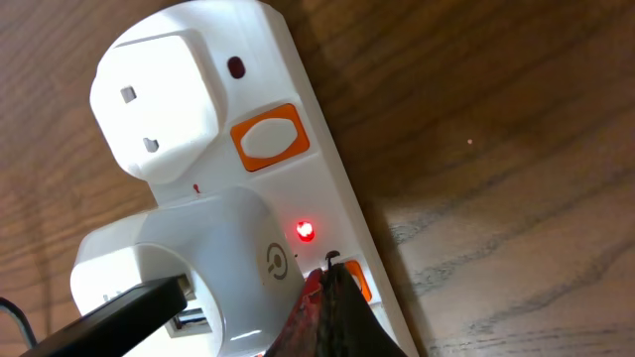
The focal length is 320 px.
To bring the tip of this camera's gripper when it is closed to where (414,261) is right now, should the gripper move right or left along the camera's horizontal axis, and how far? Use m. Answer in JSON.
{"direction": "right", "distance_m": 0.037}

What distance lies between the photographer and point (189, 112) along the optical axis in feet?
0.323

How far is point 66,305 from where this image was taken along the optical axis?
0.197m

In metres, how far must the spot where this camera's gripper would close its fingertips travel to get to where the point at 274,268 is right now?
0.020

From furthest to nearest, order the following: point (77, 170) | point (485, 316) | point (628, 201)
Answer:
point (77, 170), point (485, 316), point (628, 201)

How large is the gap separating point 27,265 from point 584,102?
29.0 centimetres

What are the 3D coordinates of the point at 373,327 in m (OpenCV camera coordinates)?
(0.011, 0.029, 0.062)

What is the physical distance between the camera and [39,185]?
0.178 m

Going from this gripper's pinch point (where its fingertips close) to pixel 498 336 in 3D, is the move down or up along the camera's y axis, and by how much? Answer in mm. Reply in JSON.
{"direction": "down", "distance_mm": 23}

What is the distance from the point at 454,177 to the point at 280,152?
0.191 ft

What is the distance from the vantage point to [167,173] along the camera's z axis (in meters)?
0.109

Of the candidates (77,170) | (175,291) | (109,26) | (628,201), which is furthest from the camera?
(77,170)

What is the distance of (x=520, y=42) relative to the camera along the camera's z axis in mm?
93

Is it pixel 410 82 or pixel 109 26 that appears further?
pixel 109 26

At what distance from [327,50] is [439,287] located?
9.4 centimetres

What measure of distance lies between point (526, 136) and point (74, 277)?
139 millimetres

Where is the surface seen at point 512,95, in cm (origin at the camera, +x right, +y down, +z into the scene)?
(6.0, -2.4, 9.6)

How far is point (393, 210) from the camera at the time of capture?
4.58 inches

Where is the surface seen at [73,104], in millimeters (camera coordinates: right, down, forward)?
(-117, -35, 155)

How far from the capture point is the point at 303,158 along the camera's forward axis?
0.101 m

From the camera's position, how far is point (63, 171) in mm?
168

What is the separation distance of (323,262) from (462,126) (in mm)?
63

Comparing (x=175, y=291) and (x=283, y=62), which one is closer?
(x=175, y=291)

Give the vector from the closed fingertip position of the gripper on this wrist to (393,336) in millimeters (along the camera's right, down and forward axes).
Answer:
(27, 19, 14)

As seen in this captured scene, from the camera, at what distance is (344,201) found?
0.106 metres

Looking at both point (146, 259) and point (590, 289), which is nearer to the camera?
point (146, 259)
